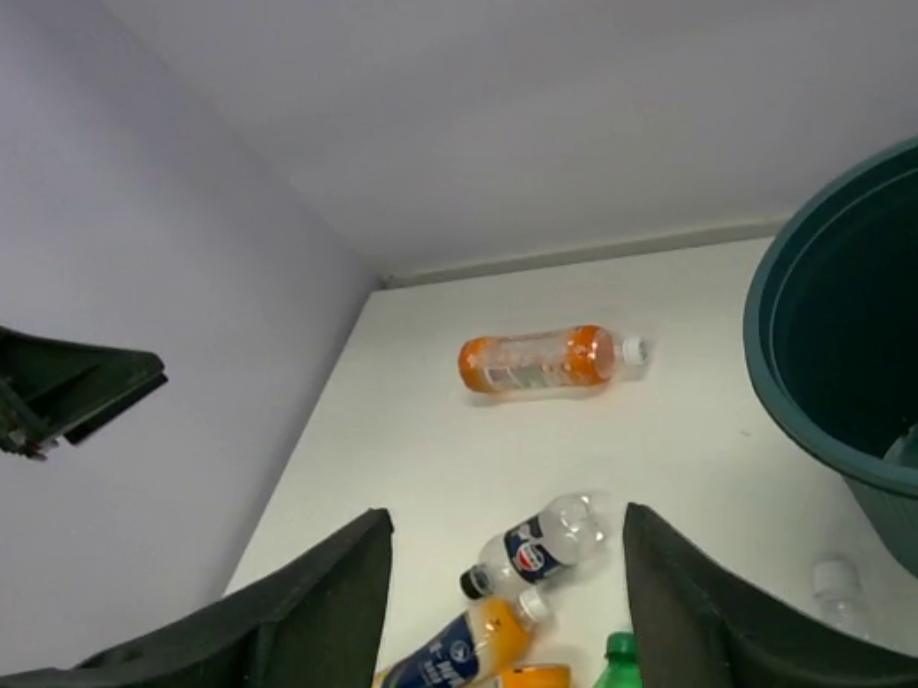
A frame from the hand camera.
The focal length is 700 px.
Query: Along whichever side is longest, how long is the orange bottle located at (586, 354)?
Result: 21.1 cm
Query: Is the dark label located at (444, 664) nearer to the camera than the orange bottle located at (586, 354), or the other way round?
Result: the dark label
Query: Can the hand, opened 2 cm, get around the orange bottle located at (586, 354)?
Result: no
Query: Let me check the distance from the orange bottle located at (586, 354) to the dark label located at (444, 664).
Result: 32.7 cm
